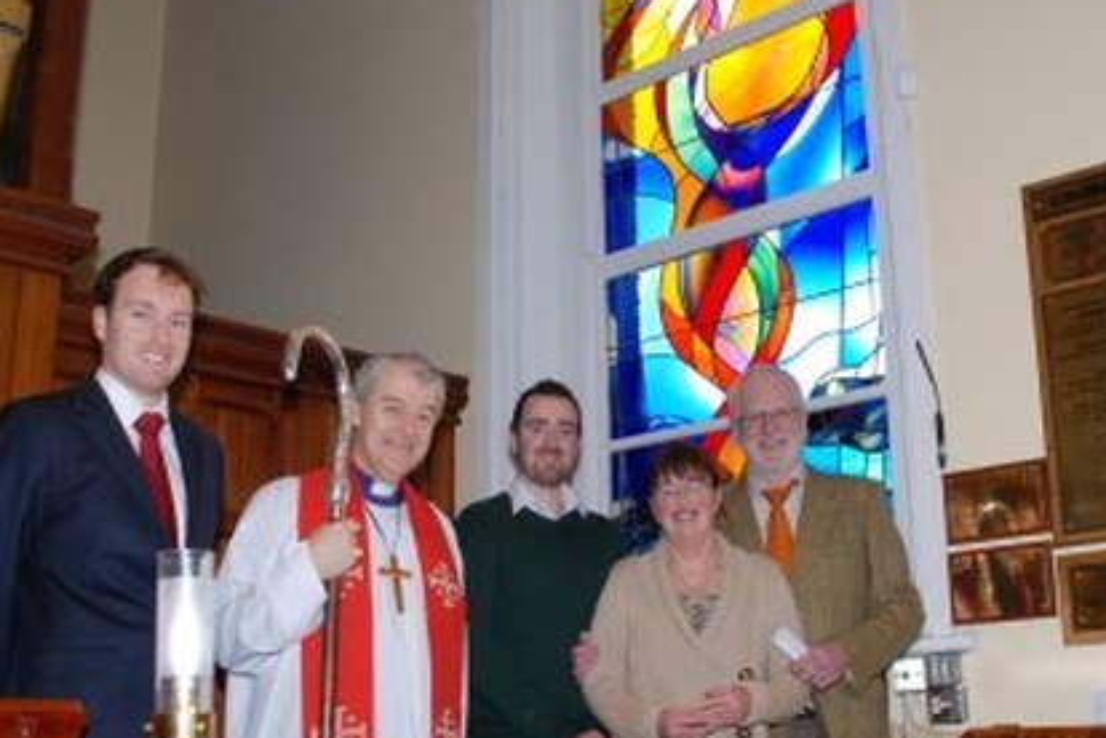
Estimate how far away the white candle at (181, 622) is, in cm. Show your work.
Edge pixels: (184, 576), (184, 681)
Physical size ~ 10.5 cm
Apparent size = 681 - 576 = 105 px
Focal length ~ 1440 px
Depth = focal length * physical size / apparent size = 1440 * 10.5 / 105 = 144.0 cm
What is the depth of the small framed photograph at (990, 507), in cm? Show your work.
Edge pixels: (944, 508), (1049, 494)
Physical size ~ 23.7 cm
Apparent size = sqrt((1049 - 944)**2 + (508 - 494)**2) = 106 px
Depth = focal length * physical size / apparent size = 1440 * 23.7 / 106 = 322.0 cm
